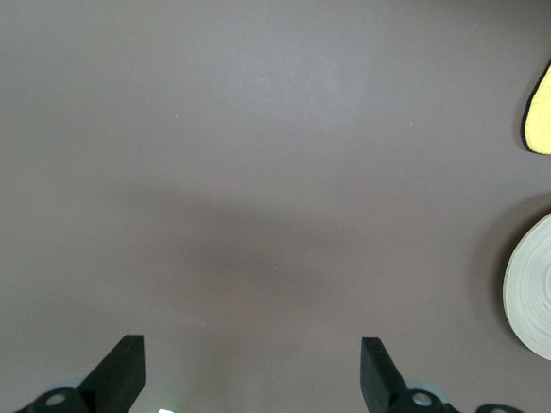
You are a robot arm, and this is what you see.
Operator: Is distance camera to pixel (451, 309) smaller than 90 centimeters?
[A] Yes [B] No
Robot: A
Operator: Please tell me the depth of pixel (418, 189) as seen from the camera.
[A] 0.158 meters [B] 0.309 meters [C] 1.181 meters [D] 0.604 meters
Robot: D
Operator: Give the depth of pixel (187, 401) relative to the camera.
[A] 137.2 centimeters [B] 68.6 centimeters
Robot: B
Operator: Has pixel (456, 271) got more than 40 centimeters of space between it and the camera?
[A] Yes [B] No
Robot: A
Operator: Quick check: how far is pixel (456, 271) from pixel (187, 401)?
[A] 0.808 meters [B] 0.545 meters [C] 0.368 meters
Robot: B
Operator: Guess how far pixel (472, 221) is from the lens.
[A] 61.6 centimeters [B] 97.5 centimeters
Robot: A
